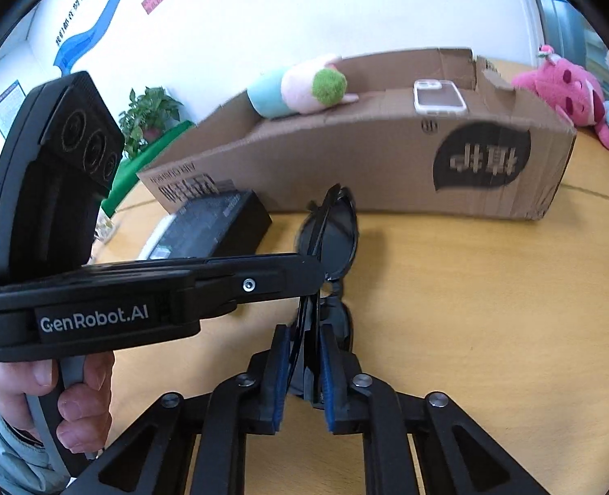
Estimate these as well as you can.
| pixel of the potted plant | [149, 113] |
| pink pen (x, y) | not visible |
| sunglasses (x, y) | [332, 235] |
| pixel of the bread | no bread visible |
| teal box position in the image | not in the image |
